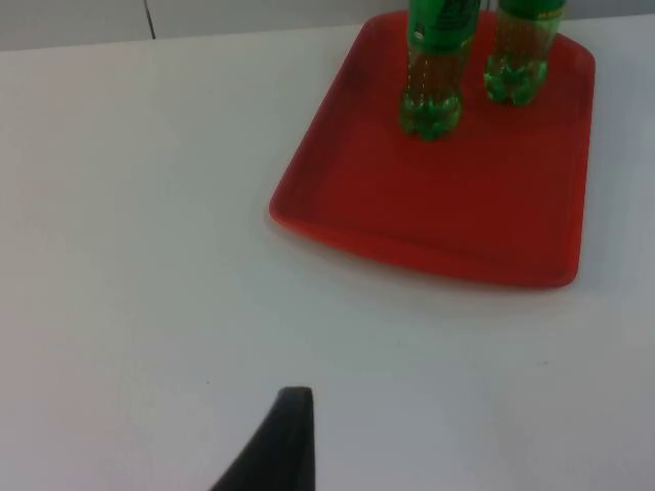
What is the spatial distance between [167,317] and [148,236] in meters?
0.087

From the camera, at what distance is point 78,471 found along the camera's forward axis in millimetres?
402

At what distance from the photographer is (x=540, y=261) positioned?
508mm

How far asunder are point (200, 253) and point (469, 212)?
23.2 cm

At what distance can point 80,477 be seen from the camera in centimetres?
40.0

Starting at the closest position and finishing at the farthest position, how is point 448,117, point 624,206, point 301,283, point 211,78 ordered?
point 301,283, point 624,206, point 448,117, point 211,78

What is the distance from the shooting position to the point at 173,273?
19.86 inches

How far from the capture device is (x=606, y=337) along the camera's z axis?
469 mm

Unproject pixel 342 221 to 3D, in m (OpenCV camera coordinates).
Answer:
(0.009, -0.030, 0.537)

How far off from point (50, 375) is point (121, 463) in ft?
0.293

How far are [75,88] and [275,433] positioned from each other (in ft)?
2.147

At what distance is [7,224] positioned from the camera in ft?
1.762

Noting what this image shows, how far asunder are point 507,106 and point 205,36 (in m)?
0.350

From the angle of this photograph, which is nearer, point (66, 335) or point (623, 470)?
point (623, 470)

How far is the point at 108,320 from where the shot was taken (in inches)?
18.72

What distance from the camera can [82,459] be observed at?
40.7cm

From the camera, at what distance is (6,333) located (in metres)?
0.467

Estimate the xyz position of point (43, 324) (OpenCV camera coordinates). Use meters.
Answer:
(-0.215, 0.051, 0.473)

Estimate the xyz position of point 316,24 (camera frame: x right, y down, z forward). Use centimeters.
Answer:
(-1.8, -27.2, 73.6)

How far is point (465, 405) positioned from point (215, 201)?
0.277 meters

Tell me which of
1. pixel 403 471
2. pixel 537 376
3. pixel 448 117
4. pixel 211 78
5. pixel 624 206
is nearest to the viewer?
pixel 403 471

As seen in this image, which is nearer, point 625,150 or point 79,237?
point 79,237
